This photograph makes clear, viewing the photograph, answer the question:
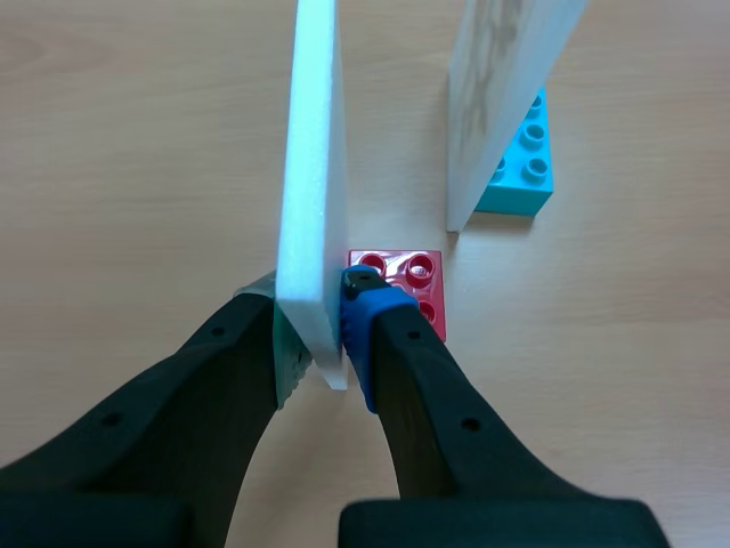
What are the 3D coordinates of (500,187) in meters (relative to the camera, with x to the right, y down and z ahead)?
(0.050, -0.033, 0.175)

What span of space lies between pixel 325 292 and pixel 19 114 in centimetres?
21.8

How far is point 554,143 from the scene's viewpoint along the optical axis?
21.2 cm

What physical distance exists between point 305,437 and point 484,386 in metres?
0.07

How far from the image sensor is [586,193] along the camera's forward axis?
203mm

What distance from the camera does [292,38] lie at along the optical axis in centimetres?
23.4

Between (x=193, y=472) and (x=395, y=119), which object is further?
(x=395, y=119)

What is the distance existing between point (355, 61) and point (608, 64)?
133 millimetres

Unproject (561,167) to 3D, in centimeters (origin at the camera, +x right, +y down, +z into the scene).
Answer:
(8.9, -4.9, 20.8)

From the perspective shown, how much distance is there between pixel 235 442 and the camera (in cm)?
9.2

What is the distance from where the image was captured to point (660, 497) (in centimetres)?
15.6

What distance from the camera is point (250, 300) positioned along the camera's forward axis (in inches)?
4.09

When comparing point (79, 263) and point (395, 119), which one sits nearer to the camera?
point (79, 263)

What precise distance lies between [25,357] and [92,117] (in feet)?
0.38

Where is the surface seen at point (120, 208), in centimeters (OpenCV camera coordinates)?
(-10.9, -2.8, 19.2)

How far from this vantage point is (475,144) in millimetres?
149

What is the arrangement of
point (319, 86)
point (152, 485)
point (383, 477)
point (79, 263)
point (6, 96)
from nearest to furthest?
point (152, 485), point (319, 86), point (383, 477), point (79, 263), point (6, 96)

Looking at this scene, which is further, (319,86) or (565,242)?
(565,242)

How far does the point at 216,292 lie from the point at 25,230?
0.290 ft

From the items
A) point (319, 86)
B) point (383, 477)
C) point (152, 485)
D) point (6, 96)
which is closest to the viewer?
point (152, 485)

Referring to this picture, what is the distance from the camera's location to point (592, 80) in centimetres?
22.7

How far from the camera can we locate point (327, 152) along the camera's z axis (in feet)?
0.27

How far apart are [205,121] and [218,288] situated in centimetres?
8.6
